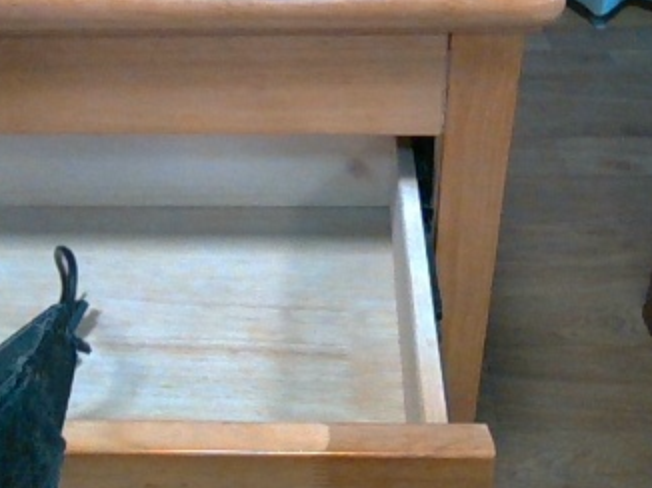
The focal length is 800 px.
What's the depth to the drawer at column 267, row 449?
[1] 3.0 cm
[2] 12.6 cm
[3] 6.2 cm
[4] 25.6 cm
4
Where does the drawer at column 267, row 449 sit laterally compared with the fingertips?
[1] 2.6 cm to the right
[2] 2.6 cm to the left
2
